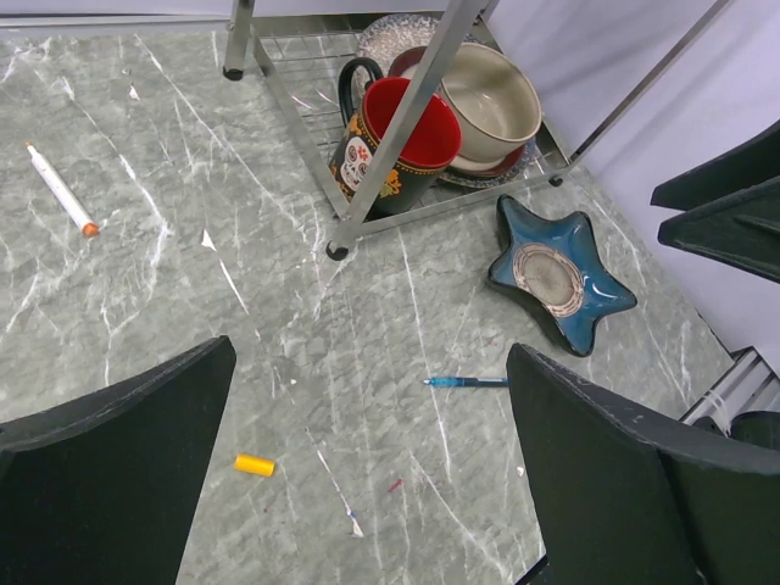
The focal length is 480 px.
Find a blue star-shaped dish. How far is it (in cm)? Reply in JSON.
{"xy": [549, 268], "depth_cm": 61.3}
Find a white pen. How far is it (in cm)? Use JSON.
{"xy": [61, 189], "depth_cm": 42.4}
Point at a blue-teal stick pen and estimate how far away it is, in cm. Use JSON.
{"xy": [475, 383], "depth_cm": 50.2}
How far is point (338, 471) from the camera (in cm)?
41.3
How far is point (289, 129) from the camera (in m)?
0.567
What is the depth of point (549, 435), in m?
0.110
